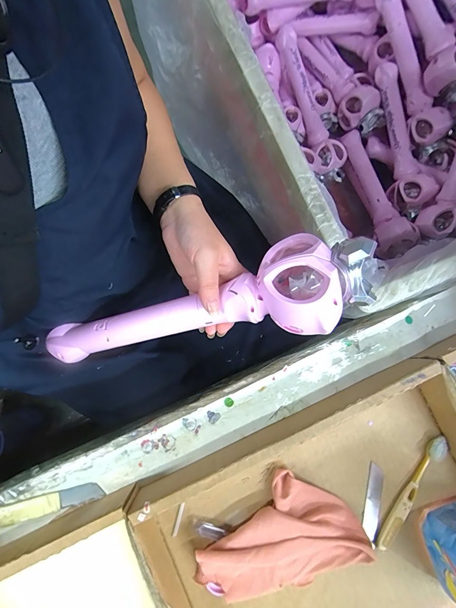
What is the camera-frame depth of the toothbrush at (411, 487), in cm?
34.0
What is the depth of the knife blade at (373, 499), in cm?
34.4
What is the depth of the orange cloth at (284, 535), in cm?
31.5
